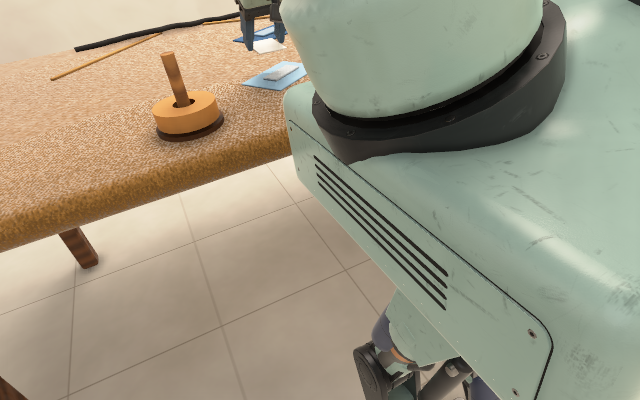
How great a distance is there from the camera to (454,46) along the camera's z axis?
17.1 centimetres

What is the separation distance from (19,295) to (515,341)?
175.2 cm

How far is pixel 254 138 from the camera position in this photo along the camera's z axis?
578mm

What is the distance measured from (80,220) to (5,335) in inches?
44.56

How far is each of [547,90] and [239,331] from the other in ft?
3.788

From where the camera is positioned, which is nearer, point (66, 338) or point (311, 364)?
point (311, 364)

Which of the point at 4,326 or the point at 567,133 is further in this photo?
the point at 4,326

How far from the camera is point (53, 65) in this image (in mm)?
1036

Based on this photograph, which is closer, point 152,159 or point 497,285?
point 497,285

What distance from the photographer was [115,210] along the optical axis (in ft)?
1.721

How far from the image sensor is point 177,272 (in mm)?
1415

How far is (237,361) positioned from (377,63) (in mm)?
1102

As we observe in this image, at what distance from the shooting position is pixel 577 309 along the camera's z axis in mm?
122

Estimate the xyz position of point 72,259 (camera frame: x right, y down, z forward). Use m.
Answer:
(-0.995, 0.239, 1.534)

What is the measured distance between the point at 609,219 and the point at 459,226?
52 mm

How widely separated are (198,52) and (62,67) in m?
0.370

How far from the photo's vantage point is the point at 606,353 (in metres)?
0.117

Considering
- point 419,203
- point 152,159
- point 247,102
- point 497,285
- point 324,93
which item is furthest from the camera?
point 247,102

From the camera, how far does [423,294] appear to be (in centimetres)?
20.9

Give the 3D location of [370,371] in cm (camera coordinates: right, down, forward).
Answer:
(7.9, 26.7, 59.3)

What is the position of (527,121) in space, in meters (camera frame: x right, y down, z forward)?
(0.106, -0.040, 0.195)

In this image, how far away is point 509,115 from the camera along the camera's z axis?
0.189 meters

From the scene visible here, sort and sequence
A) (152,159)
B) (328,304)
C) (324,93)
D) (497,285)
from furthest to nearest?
(328,304) > (152,159) > (324,93) > (497,285)
